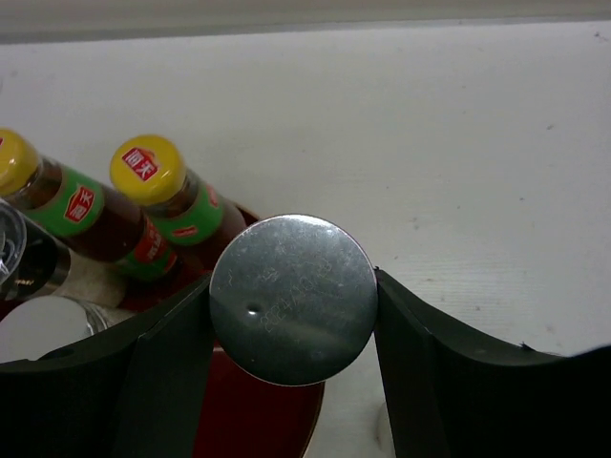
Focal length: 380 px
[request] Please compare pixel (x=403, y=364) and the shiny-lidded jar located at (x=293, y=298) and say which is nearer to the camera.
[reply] pixel (x=403, y=364)
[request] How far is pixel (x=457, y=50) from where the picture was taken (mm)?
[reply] 422 millimetres
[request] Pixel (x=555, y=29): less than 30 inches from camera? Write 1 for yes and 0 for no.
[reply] 1
